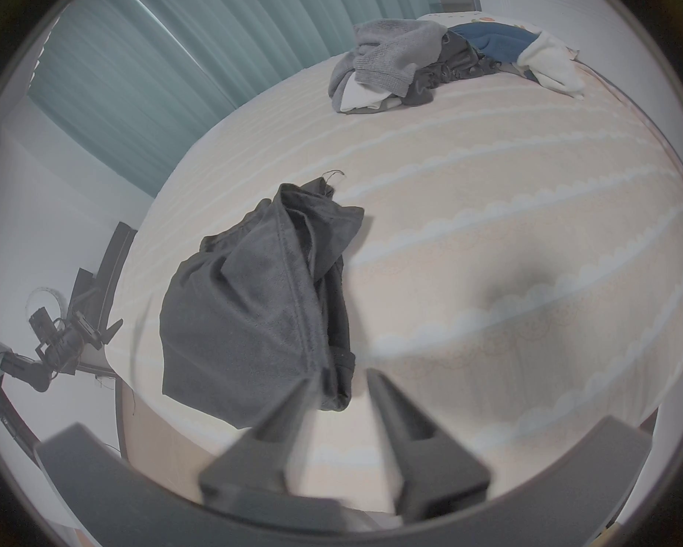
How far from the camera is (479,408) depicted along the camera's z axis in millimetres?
88

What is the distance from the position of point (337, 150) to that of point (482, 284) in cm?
23.2

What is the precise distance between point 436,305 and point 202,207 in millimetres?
460

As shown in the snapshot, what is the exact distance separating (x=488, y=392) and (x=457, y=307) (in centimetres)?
6.0

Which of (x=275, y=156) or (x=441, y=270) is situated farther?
(x=275, y=156)

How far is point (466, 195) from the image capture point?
14.4cm

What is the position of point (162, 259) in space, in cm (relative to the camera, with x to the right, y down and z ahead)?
(-42.7, -3.3, 35.2)

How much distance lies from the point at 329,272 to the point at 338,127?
9.75 inches

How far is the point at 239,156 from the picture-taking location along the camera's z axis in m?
0.378

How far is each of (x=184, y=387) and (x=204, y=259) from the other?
7.27 inches

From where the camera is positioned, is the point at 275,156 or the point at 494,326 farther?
the point at 275,156

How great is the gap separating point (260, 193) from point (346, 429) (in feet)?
0.991

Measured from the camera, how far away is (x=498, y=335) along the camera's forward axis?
0.100 metres

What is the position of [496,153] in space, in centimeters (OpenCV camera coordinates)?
(16.0, -12.2, 14.4)

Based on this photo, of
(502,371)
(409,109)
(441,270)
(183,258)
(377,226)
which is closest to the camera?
(502,371)

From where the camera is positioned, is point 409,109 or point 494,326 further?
point 409,109

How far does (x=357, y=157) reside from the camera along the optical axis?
0.211 metres

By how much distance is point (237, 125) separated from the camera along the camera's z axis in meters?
0.581

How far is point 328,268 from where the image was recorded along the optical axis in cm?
16.6

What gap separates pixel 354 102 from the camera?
0.781 feet

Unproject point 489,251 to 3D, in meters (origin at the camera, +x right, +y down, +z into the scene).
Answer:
(0.110, -0.017, 0.122)

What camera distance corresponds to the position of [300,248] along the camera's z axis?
0.159m

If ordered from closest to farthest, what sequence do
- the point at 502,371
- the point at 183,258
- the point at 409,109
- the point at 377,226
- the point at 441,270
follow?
the point at 502,371 → the point at 441,270 → the point at 377,226 → the point at 409,109 → the point at 183,258
